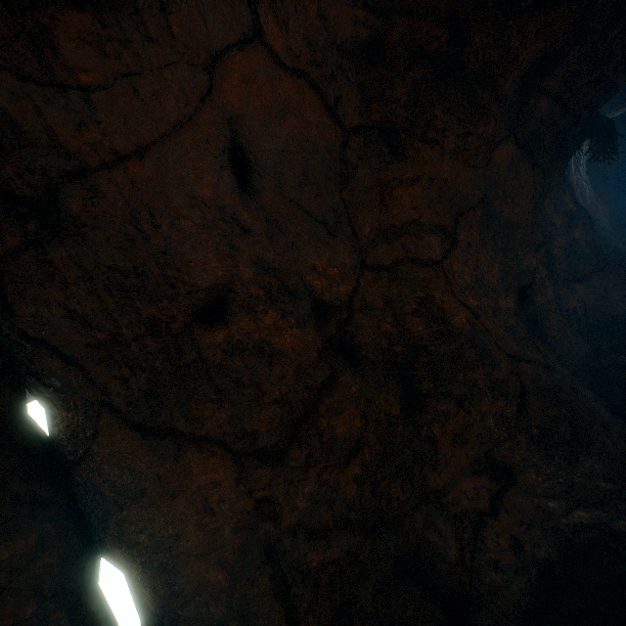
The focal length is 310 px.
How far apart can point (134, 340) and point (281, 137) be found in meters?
1.84

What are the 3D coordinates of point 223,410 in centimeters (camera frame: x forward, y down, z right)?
(203, 63, -58)

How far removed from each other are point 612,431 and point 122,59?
507cm

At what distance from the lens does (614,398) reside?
4492 mm

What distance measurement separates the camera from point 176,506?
1818 millimetres

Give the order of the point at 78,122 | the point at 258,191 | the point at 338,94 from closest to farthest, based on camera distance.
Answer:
the point at 78,122 → the point at 258,191 → the point at 338,94

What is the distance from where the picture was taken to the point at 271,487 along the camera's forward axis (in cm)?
201

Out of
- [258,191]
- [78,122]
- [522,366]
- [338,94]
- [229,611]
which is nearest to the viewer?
[78,122]

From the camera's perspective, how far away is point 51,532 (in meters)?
1.65

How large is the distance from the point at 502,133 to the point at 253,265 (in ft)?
13.8

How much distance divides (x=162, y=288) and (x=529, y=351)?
16.5 feet

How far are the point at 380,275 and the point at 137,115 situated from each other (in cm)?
244

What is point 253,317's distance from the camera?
2.28 m

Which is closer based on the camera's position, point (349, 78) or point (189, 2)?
point (189, 2)

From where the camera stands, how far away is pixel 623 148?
13461 mm

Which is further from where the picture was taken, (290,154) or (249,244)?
(290,154)

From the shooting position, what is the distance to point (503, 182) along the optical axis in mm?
4895

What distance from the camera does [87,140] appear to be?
1652 millimetres

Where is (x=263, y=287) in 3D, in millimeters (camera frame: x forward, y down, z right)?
(2369, -196, -374)

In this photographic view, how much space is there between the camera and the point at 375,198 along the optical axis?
337 cm

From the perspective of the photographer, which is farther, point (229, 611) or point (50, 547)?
point (229, 611)

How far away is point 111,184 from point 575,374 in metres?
7.10

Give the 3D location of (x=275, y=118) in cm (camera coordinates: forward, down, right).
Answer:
(238, -148, -29)
